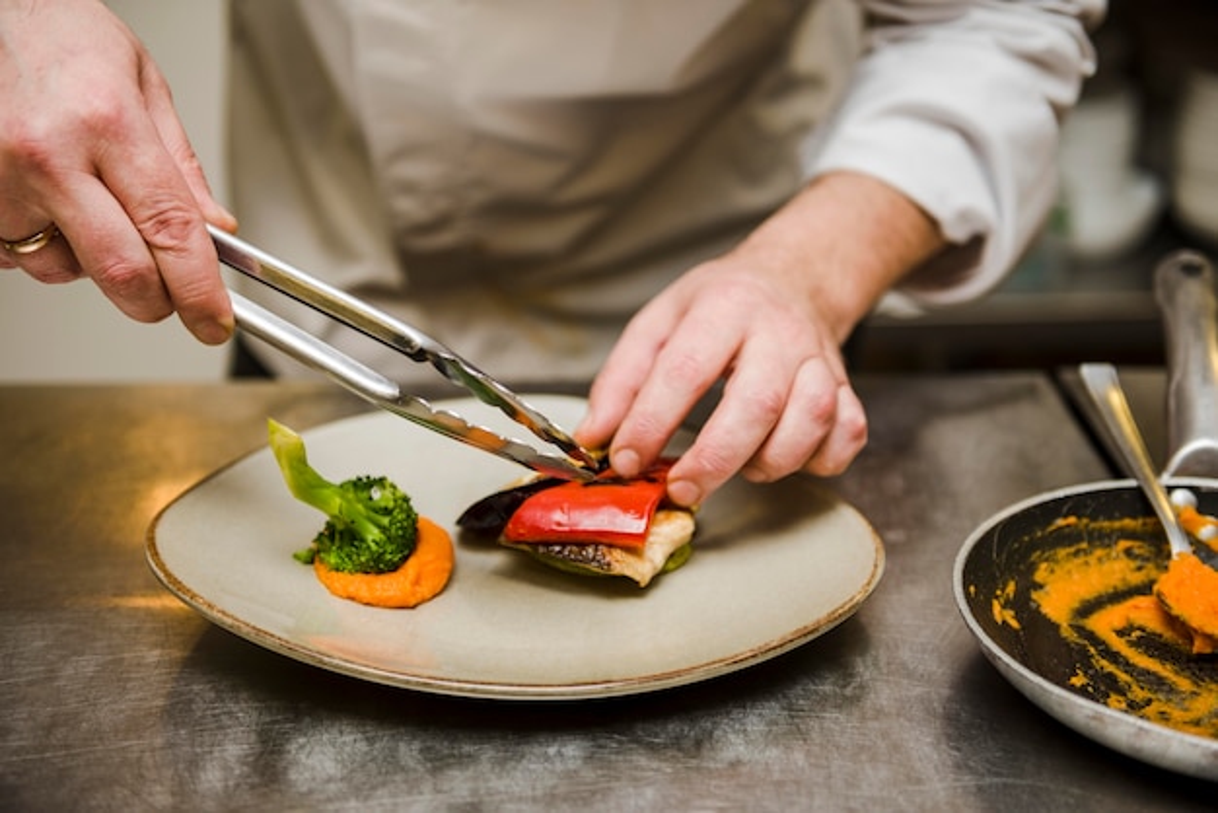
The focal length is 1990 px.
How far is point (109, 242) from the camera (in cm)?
74.5
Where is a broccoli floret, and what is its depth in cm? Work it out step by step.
Location: (349, 512)
Edge pixels: (267, 426), (403, 561)
Size in pixels = sqrt((403 - 267)^2 + (561 - 426)^2) = 192 px
True size: about 7.7 cm
Depth = focal length * true size / size in pixels = 1990 * 7.7 / 192 = 79.8 cm
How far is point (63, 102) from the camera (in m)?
0.733
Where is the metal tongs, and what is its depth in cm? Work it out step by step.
Location: (395, 341)
Edge pixels: (209, 228), (590, 477)
Size in pixels = sqrt((590 - 209)^2 + (477 - 228)^2) = 455 px
True size: about 17.5 cm
Depth = focal length * true size / size in pixels = 1990 * 17.5 / 455 = 76.5 cm
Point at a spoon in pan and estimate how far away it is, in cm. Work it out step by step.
Location: (1185, 561)
Edge pixels: (1096, 364), (1213, 650)
Size in pixels = sqrt((1213 - 1096)^2 + (650 - 364)^2) = 309 px
True size: about 11.8 cm
Depth = focal length * true size / size in pixels = 1990 * 11.8 / 309 = 76.0 cm
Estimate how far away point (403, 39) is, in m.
1.024
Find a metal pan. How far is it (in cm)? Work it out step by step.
Location: (1098, 522)
Edge pixels: (1078, 732), (1180, 253)
Size in pixels = sqrt((1180 - 1078)^2 + (732 - 253)^2) = 490 px
True size: about 18.8 cm
Depth = focal length * true size / size in pixels = 1990 * 18.8 / 490 = 76.4 cm
